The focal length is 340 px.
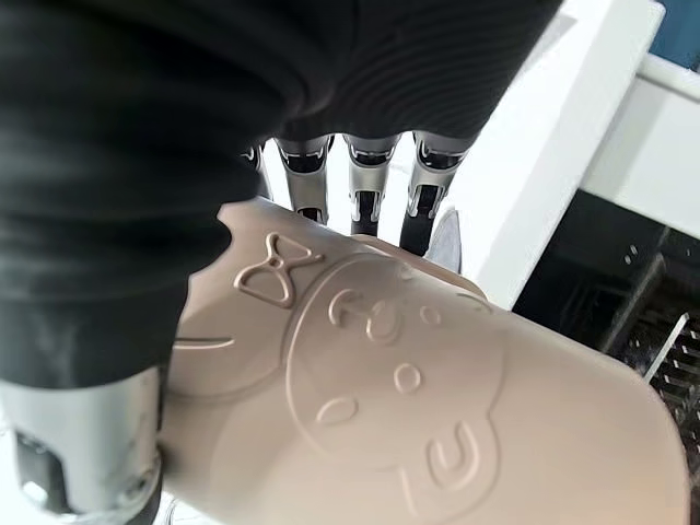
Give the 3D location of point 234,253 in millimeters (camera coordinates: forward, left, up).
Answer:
(96, 28, 8)

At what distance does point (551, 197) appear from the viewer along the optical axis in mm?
283

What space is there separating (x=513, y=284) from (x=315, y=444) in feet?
0.89

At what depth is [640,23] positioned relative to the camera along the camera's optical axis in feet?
0.85

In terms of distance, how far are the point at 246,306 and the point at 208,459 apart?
3.6cm

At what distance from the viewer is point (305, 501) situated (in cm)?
7.4

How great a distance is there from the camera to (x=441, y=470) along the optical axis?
7.7cm

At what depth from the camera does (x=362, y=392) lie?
0.274ft

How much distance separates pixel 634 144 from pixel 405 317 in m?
0.35

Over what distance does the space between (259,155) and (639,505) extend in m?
0.14

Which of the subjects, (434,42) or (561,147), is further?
(561,147)

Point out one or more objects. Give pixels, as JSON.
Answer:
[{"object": "cup", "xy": [417, 405]}]

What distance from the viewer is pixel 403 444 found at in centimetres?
8.0

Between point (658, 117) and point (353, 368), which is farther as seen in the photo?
point (658, 117)

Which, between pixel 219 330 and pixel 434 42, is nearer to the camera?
pixel 434 42

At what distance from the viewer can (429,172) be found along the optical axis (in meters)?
0.12

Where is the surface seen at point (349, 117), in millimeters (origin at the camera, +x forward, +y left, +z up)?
(78, -4, 37)

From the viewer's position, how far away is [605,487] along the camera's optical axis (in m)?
0.08
